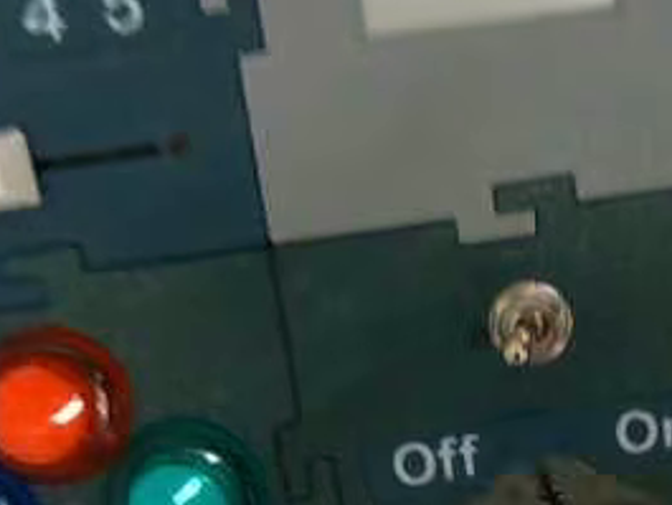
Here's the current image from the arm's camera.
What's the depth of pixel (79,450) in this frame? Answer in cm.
23 centimetres
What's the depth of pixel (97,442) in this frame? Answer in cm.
23 centimetres
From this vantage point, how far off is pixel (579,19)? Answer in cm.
22 centimetres
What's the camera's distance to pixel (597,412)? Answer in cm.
23 centimetres
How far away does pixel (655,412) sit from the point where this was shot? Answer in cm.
23 centimetres
